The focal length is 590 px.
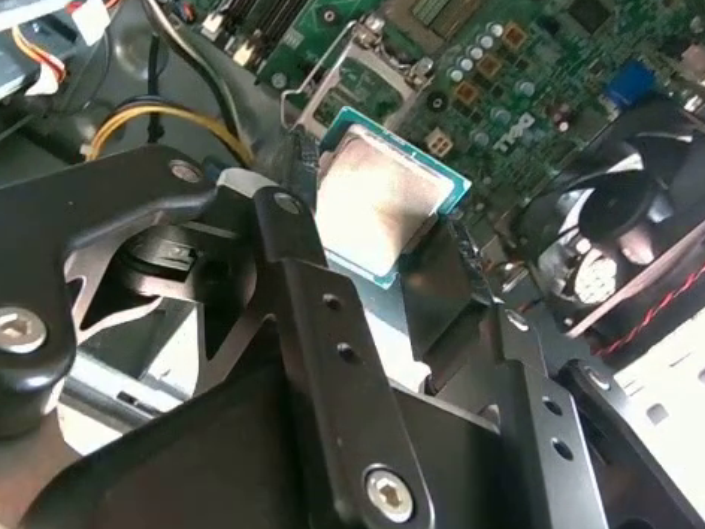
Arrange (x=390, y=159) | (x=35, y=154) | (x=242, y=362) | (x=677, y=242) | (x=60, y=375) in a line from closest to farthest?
(x=60, y=375), (x=242, y=362), (x=390, y=159), (x=677, y=242), (x=35, y=154)

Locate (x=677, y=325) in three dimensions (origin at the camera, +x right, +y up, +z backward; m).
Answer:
(0.117, -0.022, -0.218)

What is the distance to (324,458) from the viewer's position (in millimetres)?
66

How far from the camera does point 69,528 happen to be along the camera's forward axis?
0.053 m

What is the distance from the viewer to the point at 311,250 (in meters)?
0.105

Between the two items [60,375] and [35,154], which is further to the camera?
[35,154]

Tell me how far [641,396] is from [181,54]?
27.0 cm

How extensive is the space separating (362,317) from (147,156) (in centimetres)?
4.9

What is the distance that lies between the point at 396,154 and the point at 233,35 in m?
0.188

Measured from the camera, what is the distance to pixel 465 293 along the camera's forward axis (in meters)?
0.132

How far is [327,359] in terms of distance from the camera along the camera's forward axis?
79mm

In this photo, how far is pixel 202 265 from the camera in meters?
0.110

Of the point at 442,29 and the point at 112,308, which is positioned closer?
the point at 112,308

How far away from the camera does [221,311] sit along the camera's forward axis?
4.42 inches

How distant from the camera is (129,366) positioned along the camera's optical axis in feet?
0.779

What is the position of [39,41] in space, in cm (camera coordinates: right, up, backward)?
(-16.2, 11.6, -29.4)

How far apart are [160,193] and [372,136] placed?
0.061m

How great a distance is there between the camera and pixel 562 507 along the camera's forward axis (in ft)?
0.256

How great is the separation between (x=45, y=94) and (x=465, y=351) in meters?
0.240

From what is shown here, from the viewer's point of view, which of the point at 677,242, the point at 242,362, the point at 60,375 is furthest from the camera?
the point at 677,242

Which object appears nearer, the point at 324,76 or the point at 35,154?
the point at 324,76

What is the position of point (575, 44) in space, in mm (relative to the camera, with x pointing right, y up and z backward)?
(118, 116, -312)
